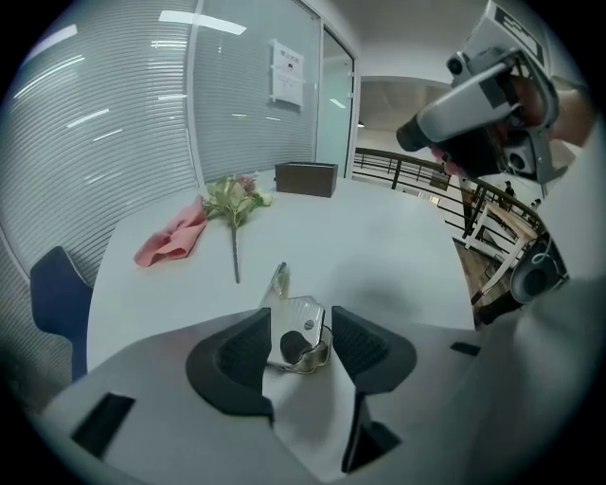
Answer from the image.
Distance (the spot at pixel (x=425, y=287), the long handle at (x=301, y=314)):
7.5in.
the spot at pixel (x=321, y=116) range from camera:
43.5in.
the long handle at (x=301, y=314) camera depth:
3.9in.
